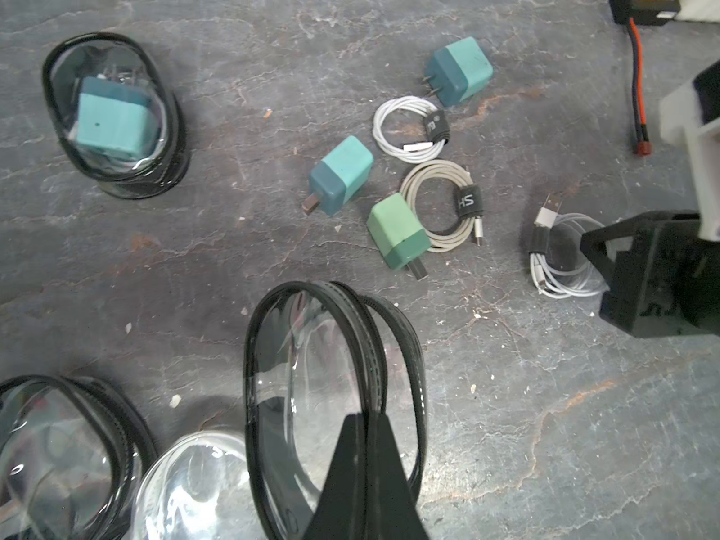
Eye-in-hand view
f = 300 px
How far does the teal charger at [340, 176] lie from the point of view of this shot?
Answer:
It's 21.6 cm away.
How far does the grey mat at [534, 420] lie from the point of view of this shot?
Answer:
It's 25.1 cm away.
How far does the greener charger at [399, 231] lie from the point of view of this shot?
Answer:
It's 21.6 cm away.
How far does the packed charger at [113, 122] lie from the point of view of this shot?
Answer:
It's 21.0 cm away.
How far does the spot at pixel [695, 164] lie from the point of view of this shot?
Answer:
It's 16.6 cm away.
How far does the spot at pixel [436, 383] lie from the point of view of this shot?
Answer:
It's 24.5 cm away.
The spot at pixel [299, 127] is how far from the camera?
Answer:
Around 26.1 cm.
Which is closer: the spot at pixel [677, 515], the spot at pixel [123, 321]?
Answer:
The spot at pixel [123, 321] is closest.
